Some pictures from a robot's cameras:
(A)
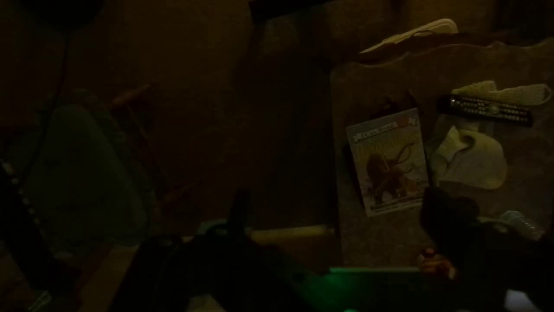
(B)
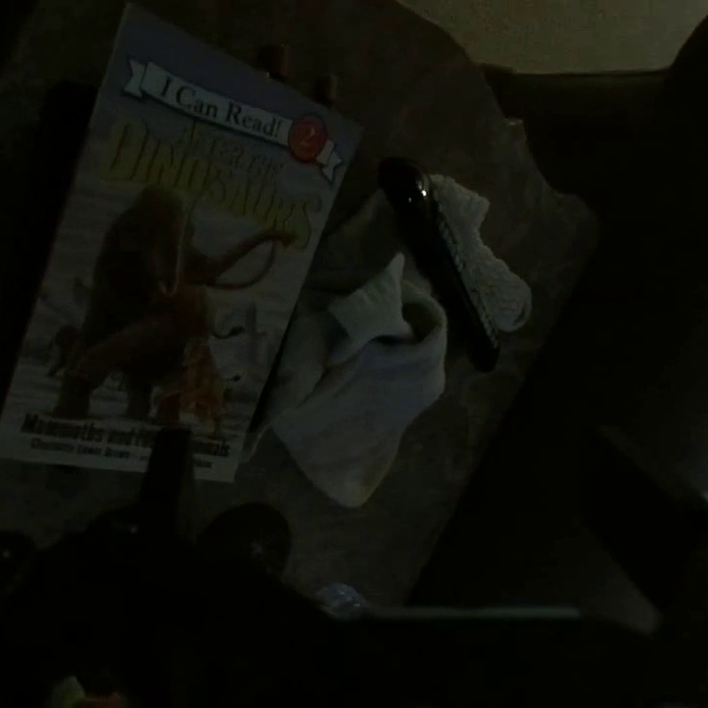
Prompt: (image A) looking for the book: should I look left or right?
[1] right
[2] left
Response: 1

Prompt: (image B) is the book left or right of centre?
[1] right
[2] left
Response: 2

